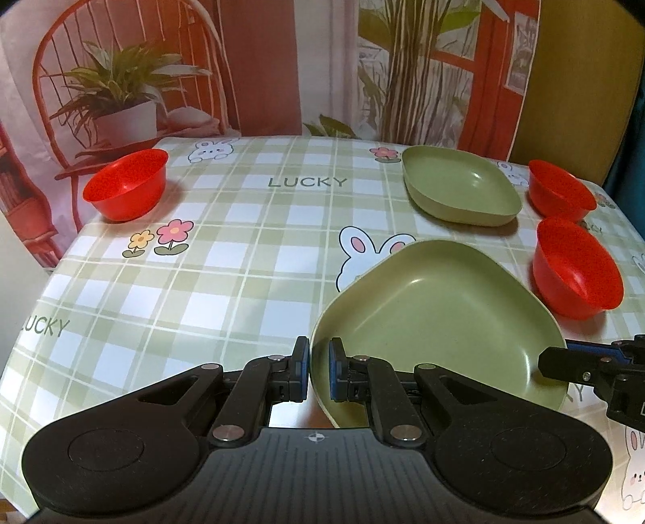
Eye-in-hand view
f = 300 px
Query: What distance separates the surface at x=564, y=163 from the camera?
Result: 47.8 cm.
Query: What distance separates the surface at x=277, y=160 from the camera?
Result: 40.3 cm.
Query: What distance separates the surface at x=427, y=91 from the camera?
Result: 42.3 cm.
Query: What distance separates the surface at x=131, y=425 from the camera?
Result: 5.3 cm.
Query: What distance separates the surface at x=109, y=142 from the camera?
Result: 46.7 cm.
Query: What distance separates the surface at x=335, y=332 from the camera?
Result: 16.0 cm.
